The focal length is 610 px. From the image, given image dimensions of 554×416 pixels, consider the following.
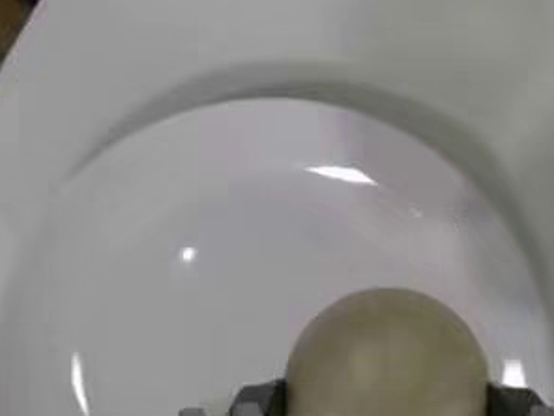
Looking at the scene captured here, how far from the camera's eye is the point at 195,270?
368mm

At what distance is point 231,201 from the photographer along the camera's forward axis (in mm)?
358

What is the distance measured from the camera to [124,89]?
0.37 m

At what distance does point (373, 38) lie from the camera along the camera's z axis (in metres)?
0.35

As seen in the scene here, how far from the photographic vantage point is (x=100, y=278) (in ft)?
1.20

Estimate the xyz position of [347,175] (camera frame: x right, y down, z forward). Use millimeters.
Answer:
(40, -18, 346)

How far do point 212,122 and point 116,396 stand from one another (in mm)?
176

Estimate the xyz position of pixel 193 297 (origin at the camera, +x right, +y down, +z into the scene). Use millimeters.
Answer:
(-48, 53, 370)

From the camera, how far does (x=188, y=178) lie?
1.162 ft

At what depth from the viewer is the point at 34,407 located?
0.37 meters

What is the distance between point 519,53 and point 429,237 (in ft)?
0.39

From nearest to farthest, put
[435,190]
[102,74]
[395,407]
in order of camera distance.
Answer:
[395,407] < [435,190] < [102,74]

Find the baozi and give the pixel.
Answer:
(386, 373)

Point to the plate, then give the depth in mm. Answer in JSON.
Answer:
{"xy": [124, 297], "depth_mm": 371}

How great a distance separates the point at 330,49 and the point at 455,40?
7.2 centimetres

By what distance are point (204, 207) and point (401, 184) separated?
0.370 ft

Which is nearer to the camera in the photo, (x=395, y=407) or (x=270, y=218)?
(x=395, y=407)

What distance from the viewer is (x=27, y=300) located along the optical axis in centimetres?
36.2

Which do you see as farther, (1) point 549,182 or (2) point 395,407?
(1) point 549,182
